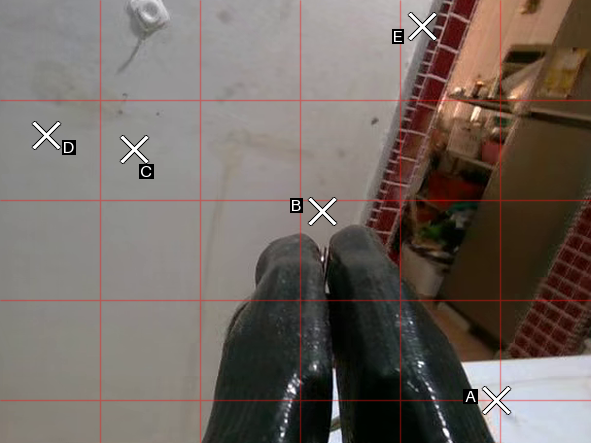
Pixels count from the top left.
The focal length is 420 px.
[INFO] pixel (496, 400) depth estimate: 37.8 centimeters.
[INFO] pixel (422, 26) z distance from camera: 79.4 centimeters.
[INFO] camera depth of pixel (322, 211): 85.2 centimeters.
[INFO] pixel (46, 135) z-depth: 60.5 centimeters.
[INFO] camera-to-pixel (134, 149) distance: 66.2 centimeters.
